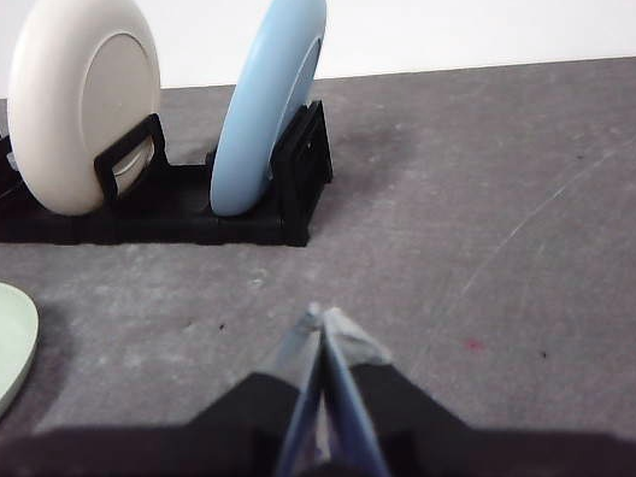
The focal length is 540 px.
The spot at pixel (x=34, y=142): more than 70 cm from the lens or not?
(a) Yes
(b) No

(b) No

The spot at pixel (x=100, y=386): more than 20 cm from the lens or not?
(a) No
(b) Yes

(b) Yes

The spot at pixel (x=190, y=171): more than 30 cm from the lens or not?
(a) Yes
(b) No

(a) Yes

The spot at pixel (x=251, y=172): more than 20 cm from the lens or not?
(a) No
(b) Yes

(b) Yes

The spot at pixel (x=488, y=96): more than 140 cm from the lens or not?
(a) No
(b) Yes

(a) No

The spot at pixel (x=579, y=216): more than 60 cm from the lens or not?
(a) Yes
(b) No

(b) No

